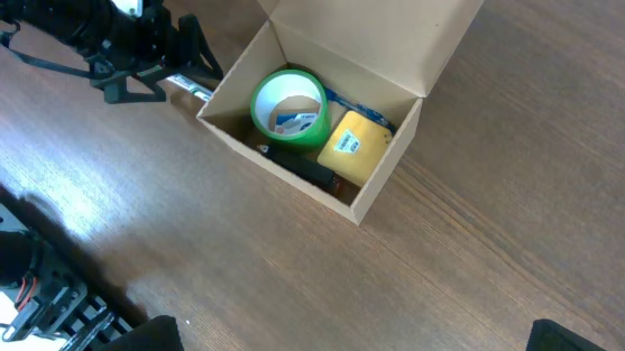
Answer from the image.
Across, is the green tape roll bigger than 4 cm? Answer: Yes
Estimate the camera's range to the green tape roll. Answer in centimetres. Roughly is fine. Digits only. Answer: 44
